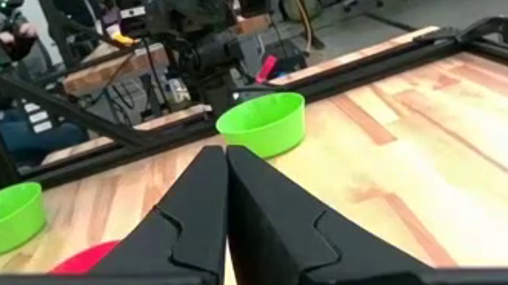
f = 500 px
The breadth of the bright green plastic bowl at x=274, y=127 is about 10 cm.
